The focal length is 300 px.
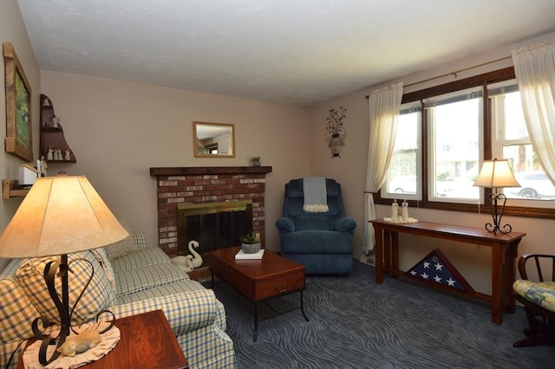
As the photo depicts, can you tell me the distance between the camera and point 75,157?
3.28 meters

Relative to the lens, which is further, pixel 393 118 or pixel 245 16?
pixel 393 118

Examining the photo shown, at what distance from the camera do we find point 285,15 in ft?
7.01

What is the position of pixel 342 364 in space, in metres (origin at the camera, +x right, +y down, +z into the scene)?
(0.43, 1.20, 2.00)

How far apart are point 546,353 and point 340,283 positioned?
5.80ft

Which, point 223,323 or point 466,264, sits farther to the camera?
point 466,264

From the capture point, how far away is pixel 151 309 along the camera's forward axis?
58.8 inches

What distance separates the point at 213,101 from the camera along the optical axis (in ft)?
13.6

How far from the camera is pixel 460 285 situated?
2730mm

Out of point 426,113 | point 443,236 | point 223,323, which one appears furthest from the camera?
point 426,113

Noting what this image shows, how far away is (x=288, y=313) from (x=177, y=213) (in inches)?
76.9

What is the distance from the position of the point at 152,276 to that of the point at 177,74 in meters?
2.18

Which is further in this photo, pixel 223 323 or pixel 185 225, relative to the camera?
pixel 185 225

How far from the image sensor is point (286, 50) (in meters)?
2.75

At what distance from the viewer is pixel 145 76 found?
134 inches

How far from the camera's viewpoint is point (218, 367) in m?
1.72

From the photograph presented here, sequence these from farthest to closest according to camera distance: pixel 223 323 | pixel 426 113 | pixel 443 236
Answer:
1. pixel 426 113
2. pixel 443 236
3. pixel 223 323

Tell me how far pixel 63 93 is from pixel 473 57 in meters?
4.24

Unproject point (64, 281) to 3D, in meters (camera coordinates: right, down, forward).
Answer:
(-0.78, 0.36, 1.10)

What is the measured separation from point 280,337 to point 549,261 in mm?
2370

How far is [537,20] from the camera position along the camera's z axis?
7.52 ft

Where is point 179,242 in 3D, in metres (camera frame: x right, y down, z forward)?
(-1.25, 0.74, 3.82)

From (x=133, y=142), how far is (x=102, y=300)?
2585 millimetres
